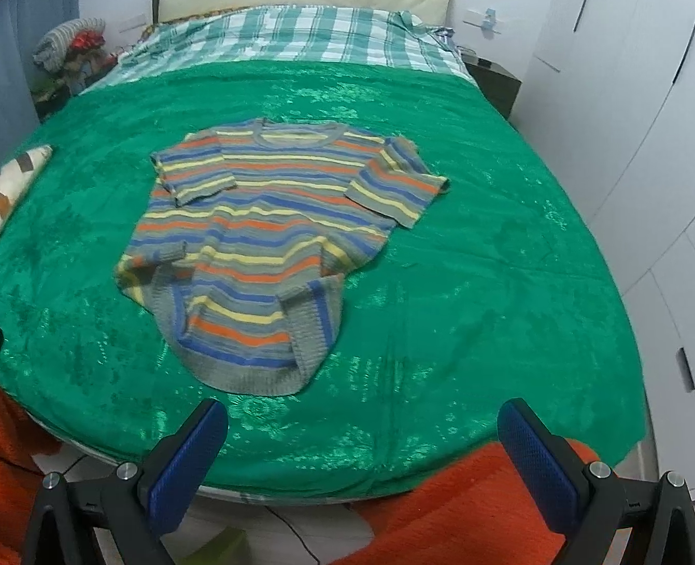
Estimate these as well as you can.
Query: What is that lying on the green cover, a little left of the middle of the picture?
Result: It is a knitted sweater with partly folded edges.
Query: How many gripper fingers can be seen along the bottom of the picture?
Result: Two
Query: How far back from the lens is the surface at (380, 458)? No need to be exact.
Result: The depth is 261 mm.
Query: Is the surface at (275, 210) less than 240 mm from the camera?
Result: no
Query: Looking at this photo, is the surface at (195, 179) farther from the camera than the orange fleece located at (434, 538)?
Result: yes
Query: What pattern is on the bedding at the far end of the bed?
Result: Green and white plaid
